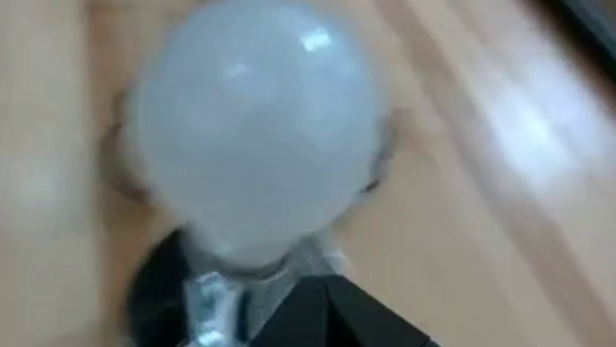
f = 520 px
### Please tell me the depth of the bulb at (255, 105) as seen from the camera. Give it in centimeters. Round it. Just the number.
11

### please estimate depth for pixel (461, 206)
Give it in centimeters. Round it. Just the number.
28

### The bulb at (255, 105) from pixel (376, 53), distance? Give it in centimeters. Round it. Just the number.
25

